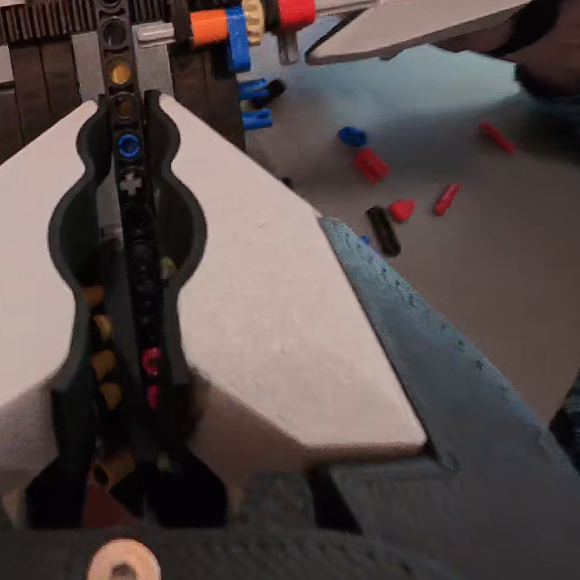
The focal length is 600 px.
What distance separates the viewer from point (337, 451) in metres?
0.071

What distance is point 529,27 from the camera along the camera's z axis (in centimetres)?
21.1

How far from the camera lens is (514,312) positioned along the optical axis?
327 millimetres

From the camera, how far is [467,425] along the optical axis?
77 mm

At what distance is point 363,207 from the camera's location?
290 mm

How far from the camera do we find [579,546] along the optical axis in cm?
7.0

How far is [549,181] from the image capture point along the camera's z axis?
38.5 centimetres

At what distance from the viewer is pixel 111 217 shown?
134 millimetres

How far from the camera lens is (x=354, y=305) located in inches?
3.42
